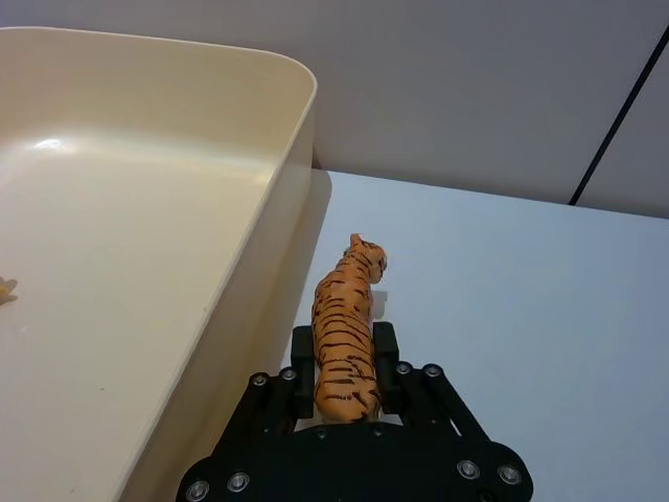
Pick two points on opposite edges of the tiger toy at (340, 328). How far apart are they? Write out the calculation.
Physical span: about 2.4 cm
Edge pixels: (312, 327), (371, 330)
Apparent span = sqrt((371 - 312)^2 + (330 - 327)^2) = 59 px
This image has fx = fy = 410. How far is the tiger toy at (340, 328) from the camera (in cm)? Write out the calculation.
Depth = focal length * physical span / apparent span = 410 * 2.4 / 59 = 16.7 cm
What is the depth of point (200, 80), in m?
0.270
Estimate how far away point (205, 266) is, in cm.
24.1
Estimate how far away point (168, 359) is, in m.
0.206
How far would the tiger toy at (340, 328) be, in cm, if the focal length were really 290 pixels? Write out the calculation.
Depth = focal length * physical span / apparent span = 290 * 2.4 / 59 = 11.8 cm
